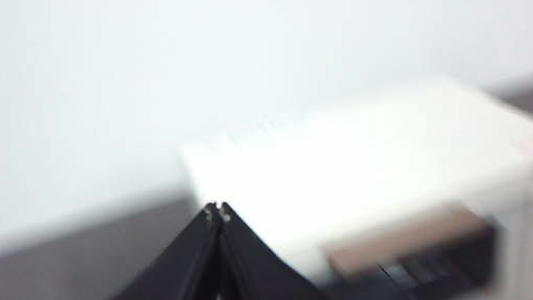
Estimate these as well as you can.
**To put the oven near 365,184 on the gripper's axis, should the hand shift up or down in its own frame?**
It's down.

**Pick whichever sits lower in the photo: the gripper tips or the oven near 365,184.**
In the photo, the gripper tips appear lower than the oven near 365,184.

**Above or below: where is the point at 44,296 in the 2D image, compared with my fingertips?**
In the 2D image, the point at 44,296 is below the fingertips.

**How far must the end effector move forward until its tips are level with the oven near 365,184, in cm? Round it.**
29 centimetres more.

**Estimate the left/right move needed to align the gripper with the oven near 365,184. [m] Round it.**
0.14 metres to the right, roughly.

